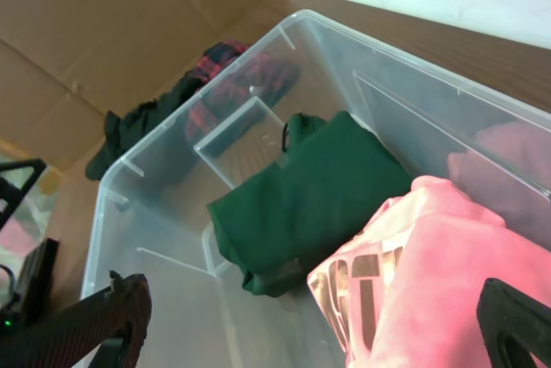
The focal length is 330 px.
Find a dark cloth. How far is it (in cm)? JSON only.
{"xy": [302, 205], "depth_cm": 28.1}
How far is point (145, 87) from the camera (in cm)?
90.5
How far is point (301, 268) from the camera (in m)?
0.264
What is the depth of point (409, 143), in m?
0.273
